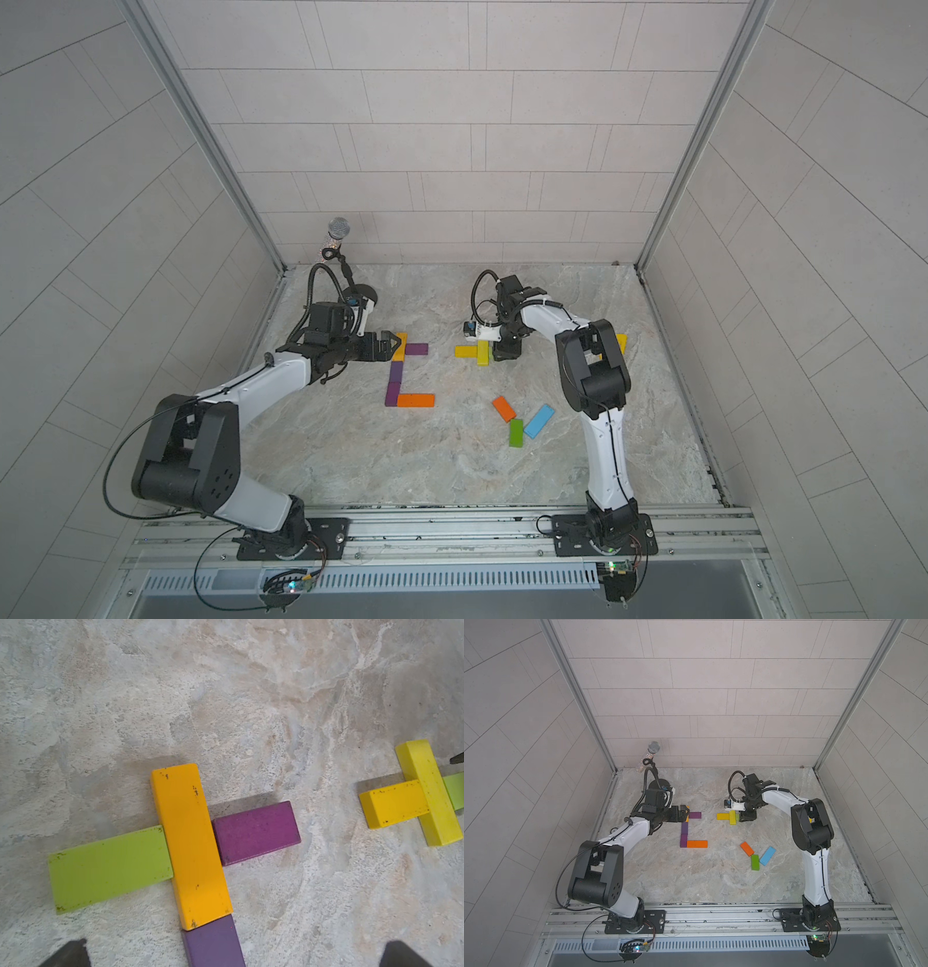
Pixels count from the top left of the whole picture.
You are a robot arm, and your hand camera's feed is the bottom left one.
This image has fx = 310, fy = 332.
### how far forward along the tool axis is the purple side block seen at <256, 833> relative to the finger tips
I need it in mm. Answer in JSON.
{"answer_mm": 100}

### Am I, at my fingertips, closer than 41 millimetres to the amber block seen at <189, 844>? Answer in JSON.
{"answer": false}

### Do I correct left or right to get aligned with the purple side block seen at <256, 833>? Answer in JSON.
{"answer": "right"}

